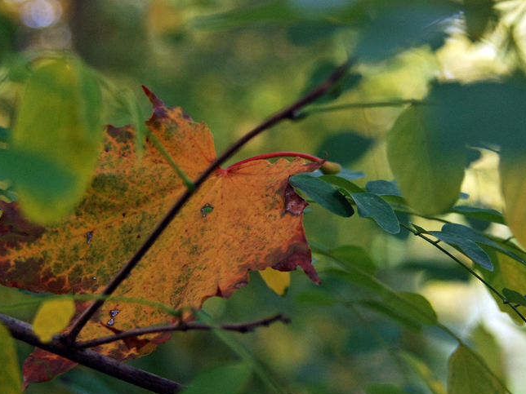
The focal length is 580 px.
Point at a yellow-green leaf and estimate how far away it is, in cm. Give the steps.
Position in the image: (58, 133)
Opposite edges: (50, 223), (66, 56)
Size in the image = √((66 - 50)² + (223 - 56)²) = 168 px
Physical size ≈ 4.1 cm
Depth = focal length × physical size / size in the image = 580 × 4.1 / 168 = 14.2 cm
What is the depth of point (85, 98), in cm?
14.2
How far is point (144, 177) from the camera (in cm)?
23.8
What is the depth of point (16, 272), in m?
0.22
